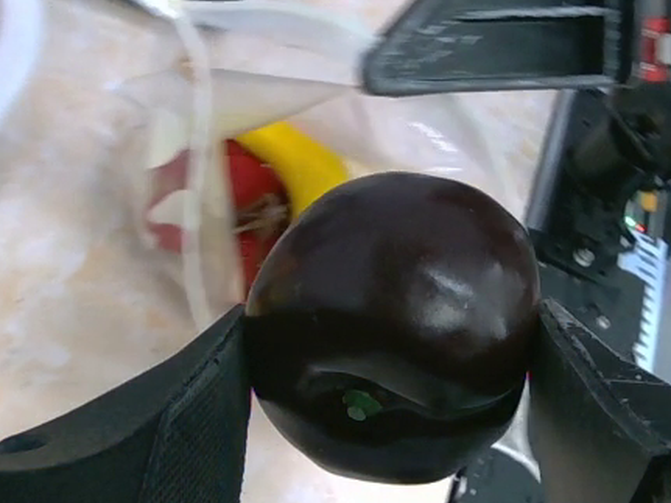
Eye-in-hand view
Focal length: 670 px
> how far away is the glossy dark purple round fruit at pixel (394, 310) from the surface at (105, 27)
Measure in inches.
Best guess: 17.0 inches.
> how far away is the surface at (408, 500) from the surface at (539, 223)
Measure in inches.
Best guess: 9.3 inches.
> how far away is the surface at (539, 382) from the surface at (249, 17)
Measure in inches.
Best guess: 6.6 inches.
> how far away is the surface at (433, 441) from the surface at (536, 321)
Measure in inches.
Best guess: 1.2 inches.
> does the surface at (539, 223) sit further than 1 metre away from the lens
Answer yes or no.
no
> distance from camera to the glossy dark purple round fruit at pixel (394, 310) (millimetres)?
The camera is 119 millimetres from the glossy dark purple round fruit at pixel (394, 310).
